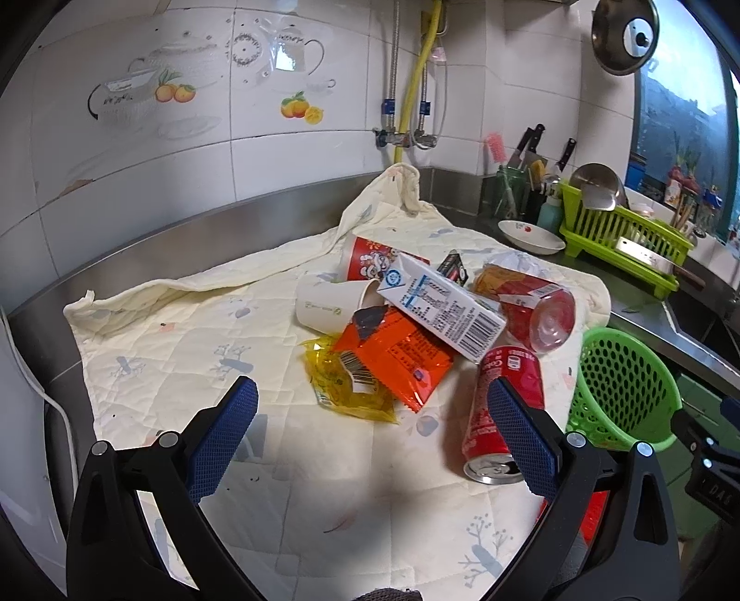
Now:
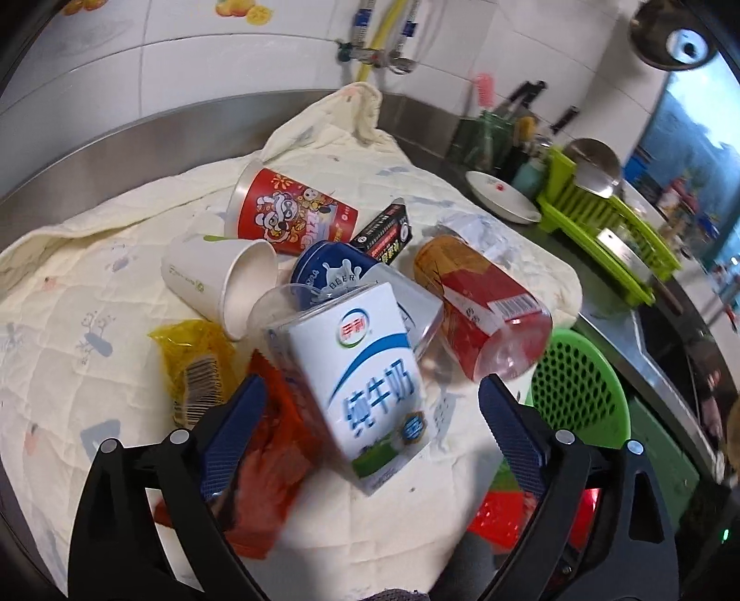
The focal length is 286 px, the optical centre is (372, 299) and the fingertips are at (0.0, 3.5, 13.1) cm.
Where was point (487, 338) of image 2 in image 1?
[532, 311]
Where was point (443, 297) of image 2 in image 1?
[500, 300]
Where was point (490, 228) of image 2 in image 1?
[523, 258]
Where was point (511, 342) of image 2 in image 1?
[548, 314]
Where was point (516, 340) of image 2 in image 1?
[553, 311]
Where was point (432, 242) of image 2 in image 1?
[483, 273]
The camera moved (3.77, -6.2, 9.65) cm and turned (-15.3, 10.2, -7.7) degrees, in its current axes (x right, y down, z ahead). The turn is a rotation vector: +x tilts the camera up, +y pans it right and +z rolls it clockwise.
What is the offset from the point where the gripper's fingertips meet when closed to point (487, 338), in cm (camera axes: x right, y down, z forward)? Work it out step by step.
In image 1: (532, 311)
Lens distortion: large, but it has little effect on this depth
With the camera's turn undone = (532, 311) rotated by (15.3, -10.2, 7.7) degrees = (475, 253)
Parallax in y = 253 - 338 = -85 px
Pixels from centre = 253 - 299 = -46 px
Depth = (focal length × move down - pixels from centre × move ahead) / parallax = (286 × (-6.2) - (-46) × 9.65) / (-85) = (-1773.2 - (-443.9)) / (-85) = -1329.3 / (-85) = 15.6 cm
Right of the camera ≈ 6.7 cm
Down from the camera ≈ 2.3 cm
Offset = (right, down, depth) - fingertips = (6.7, 2.3, 15.6) - (0.0, 3.5, 13.1) = (6.7, -1.2, 2.5) cm
If I closed now, would that point be between the fingertips? no
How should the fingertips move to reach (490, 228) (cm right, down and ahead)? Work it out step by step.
In image 1: (523, 258)
Lens distortion: too large to triangulate
Depth by eye ≈ 31.9 cm
Right of the camera ≈ 14.3 cm
Down from the camera ≈ -8.5 cm
Offset = (right, down, depth) - fingertips = (14.3, -8.5, 31.9) - (0.0, 3.5, 13.1) = (14.3, -12.0, 18.8) cm
If I closed now, would that point be between the fingertips? no
